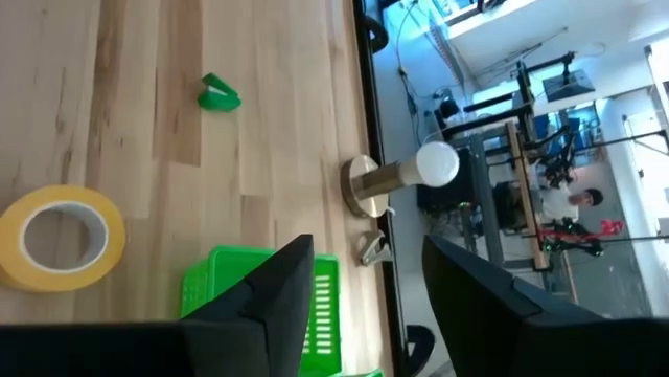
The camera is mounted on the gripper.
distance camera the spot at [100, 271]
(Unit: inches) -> ~8.2 inches
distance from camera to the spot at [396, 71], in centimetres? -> ~326.6 centimetres
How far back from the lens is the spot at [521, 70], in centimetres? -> ~323.8 centimetres
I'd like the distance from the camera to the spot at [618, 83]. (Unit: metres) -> ~3.857 metres
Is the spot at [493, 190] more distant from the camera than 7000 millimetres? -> nope
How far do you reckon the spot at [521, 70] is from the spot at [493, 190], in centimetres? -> ~117.3 centimetres
